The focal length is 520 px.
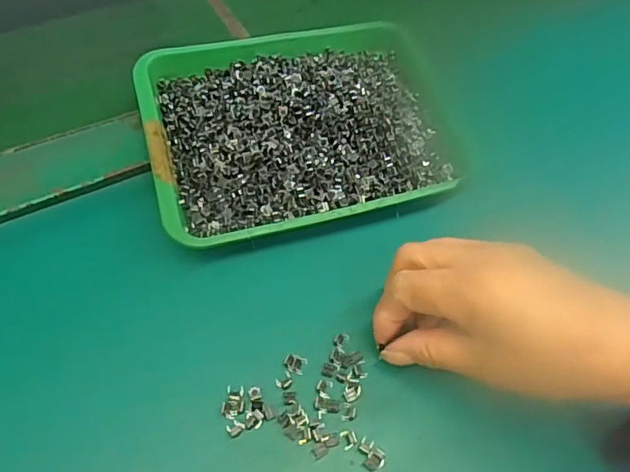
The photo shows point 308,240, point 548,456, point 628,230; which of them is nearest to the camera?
point 548,456

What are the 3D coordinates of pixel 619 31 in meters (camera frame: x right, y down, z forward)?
(0.432, -0.291, 0.740)

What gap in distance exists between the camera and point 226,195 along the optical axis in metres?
0.33

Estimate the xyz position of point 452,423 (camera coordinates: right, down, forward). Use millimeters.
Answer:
(74, 101, 281)

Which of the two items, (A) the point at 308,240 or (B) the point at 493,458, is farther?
(A) the point at 308,240

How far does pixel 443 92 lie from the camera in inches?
38.81

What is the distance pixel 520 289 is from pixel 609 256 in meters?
0.66

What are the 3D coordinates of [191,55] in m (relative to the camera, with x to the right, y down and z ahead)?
(-0.091, -0.133, 0.386)

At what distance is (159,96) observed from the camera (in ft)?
1.24

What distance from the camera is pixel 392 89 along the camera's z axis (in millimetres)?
384

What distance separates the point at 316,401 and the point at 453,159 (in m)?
0.79

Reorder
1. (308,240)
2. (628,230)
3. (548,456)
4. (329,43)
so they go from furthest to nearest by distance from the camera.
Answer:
(628,230), (329,43), (308,240), (548,456)

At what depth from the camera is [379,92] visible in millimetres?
377

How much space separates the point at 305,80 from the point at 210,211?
121 millimetres

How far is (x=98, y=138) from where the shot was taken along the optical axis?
0.37 m

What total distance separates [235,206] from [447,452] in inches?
7.35

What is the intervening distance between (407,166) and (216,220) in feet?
0.44

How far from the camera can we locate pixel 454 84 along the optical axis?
0.97 meters

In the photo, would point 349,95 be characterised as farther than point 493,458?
Yes

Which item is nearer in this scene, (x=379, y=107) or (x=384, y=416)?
(x=384, y=416)

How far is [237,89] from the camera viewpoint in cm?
36.9

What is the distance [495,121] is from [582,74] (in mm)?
167

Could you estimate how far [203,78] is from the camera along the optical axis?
1.261 feet
